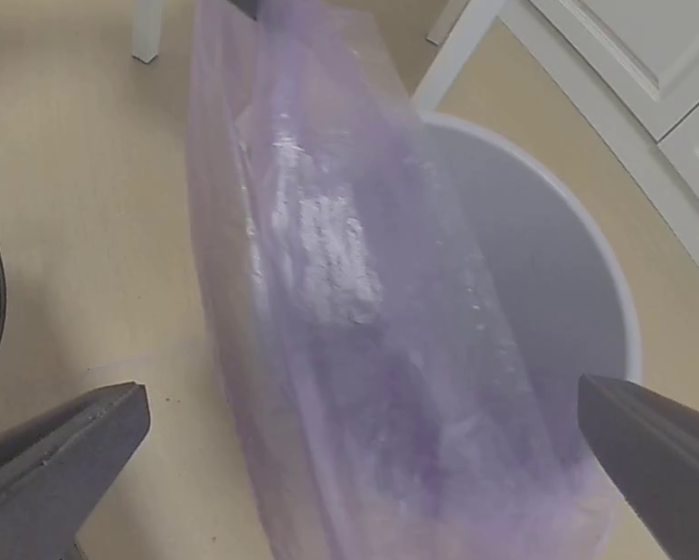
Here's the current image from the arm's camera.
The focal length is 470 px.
Is it the case that the surface at (15, 357) lies farther from the camera than the surface at (442, 88)? (Y/N)
N
Is the surface at (93, 240) at a shallower depth than the surface at (499, 60)? (Y/N)
Y
Quick sanity check: the surface at (20, 346) more than 500 mm out from the camera? (Y/N)
N
please estimate depth for the surface at (71, 76)
470 mm
Roughly how far is the surface at (499, 60) from the surface at (15, 357) in the actual scene?
865 mm
What is the true 3D distance from the surface at (20, 346) to the surface at (93, 240)?
118 mm
The surface at (643, 186): less than 1700 mm from camera? (Y/N)
Y
